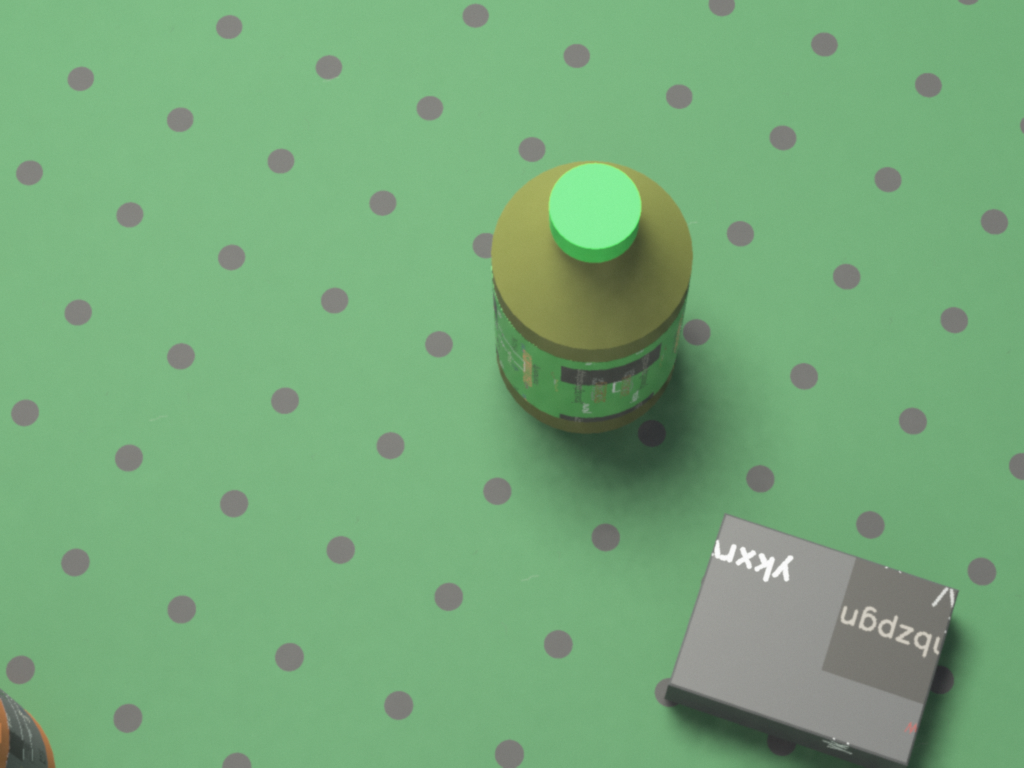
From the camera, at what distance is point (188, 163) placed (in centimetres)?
93.6

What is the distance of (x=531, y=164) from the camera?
934 mm

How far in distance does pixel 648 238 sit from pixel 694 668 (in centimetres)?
15.9

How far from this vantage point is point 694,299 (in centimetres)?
91.6

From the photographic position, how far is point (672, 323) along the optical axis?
2.698 ft

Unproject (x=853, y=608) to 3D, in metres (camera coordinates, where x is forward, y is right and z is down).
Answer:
(0.848, 0.123, 0.081)

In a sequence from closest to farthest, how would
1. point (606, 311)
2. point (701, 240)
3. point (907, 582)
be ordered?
point (606, 311) → point (907, 582) → point (701, 240)

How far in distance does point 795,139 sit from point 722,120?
0.03m

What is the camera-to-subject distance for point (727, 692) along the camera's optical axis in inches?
33.04

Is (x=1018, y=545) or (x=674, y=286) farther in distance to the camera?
(x=1018, y=545)

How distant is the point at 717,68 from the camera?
94.6cm

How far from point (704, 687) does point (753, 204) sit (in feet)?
0.66

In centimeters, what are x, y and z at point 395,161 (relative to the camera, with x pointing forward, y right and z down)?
(93.5, -4.6, -8.8)

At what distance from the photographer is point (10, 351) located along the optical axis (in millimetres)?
912

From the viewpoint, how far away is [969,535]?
886mm

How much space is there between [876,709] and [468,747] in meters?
0.15

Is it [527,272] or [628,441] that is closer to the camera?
[527,272]
